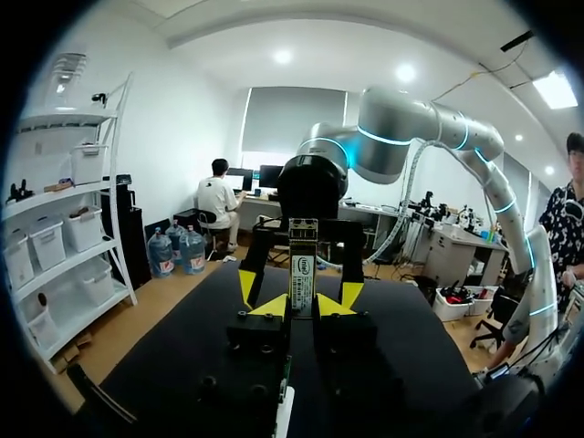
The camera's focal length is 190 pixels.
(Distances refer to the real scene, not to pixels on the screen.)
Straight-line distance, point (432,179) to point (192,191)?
About 12.4 ft
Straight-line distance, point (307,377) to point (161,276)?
About 6.2 ft
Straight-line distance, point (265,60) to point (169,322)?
About 9.1 ft
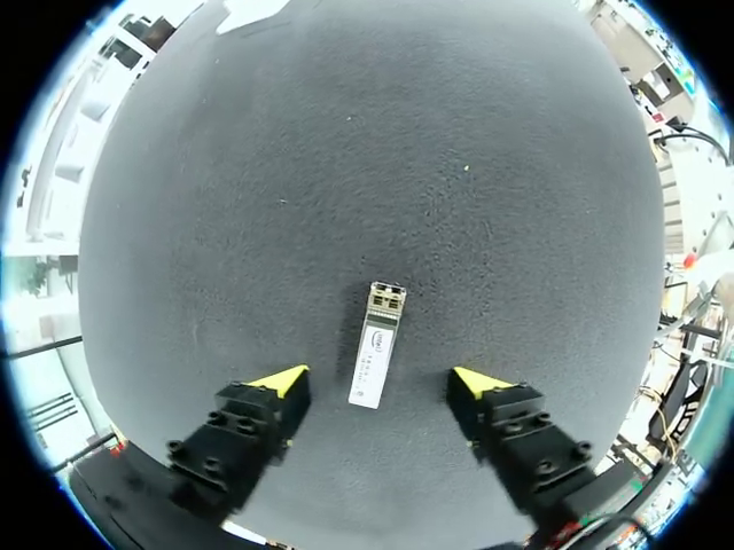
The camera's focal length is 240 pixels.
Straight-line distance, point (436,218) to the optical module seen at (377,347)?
About 0.2 ft
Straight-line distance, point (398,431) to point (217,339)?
About 0.3 ft
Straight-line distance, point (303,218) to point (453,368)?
About 0.3 ft
